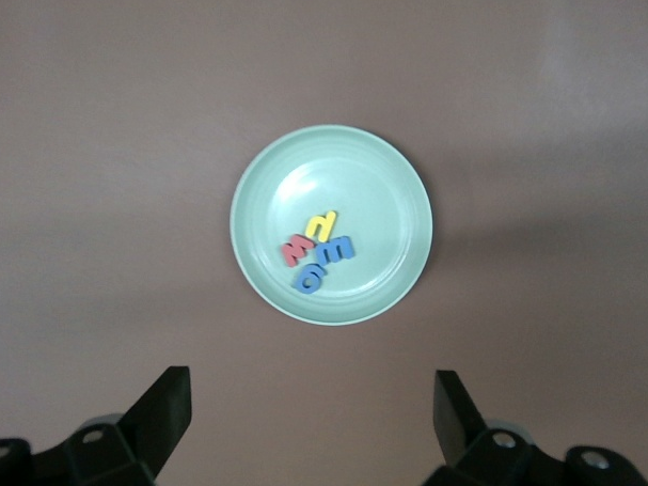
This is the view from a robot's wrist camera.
Projected onto the approach axis, the distance from the fingertips to the green plate at column 358, row 177 comes to 0.266 m.
For alignment with the green plate at column 358, row 177, the direction of travel is right.
